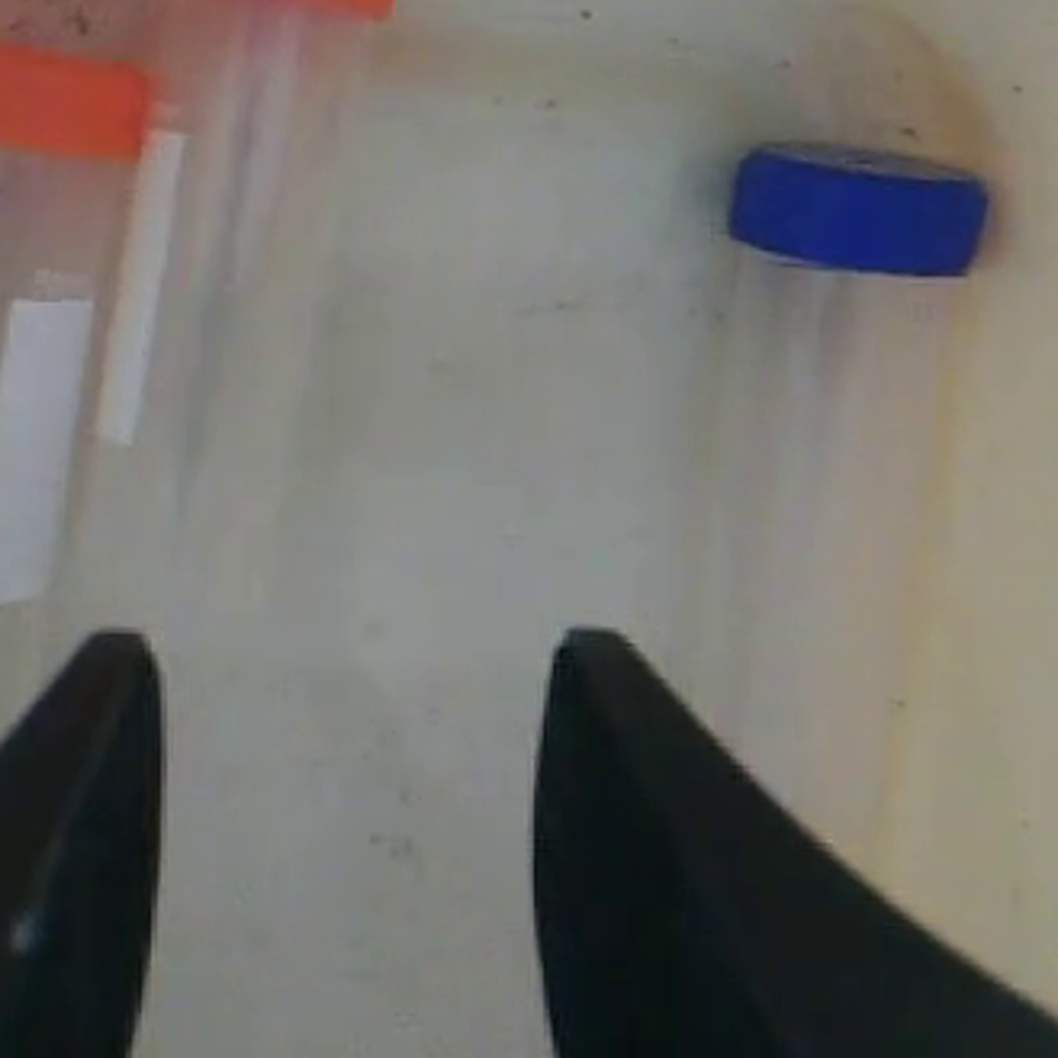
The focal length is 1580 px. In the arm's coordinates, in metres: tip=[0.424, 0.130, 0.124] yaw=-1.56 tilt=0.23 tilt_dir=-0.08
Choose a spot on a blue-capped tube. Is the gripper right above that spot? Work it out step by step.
Blue-capped tube: at (863, 207)
Where the gripper would land: (328, 431)
Error right in the image ≈ 0.072 m
Error up in the image ≈ 0.037 m
Image right, in the arm's axes = (cos(yaw), sin(yaw)) = (cos(-1.56), sin(-1.56)) = (0.011, -1.000)
Image up, in the arm's axes = (-sin(yaw), cos(yaw)) = (1.000, 0.011)
Move = error right × image right + error up × image up = 0.072 × (0.011, -1.000) + 0.037 × (1.000, 0.011) = (0.038, -0.072) m
Goal = tip + move = (0.424, 0.130) + (0.038, -0.072) = (0.462, 0.058) m
Distance to move = √(0.038² + (-0.072)²) = 0.081 m
Lined up (within 0.02 m)? 0.081 ≥ 0.02, so no
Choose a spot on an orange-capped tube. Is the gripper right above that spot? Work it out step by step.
Orange-capped tube: at (14, 88)
Where the gripper would land: (328, 431)
Error right in the image ≈ -0.043 m
Error up in the image ≈ 0.050 m
Image right, in the arm's axes = (cos(yaw), sin(yaw)) = (cos(-1.56), sin(-1.56)) = (0.011, -1.000)
Image up, in the arm's axes = (-sin(yaw), cos(yaw)) = (1.000, 0.011)
Move = error right × image right + error up × image up = -0.043 × (0.011, -1.000) + 0.050 × (1.000, 0.011) = (0.050, 0.044) m
Goal = tip + move = (0.424, 0.130) + (0.050, 0.044) = (0.474, 0.174) m
Distance to move = √(0.050² + 0.044²) = 0.067 m
Lined up (within 0.02 m)? 0.067 ≥ 0.02, so no
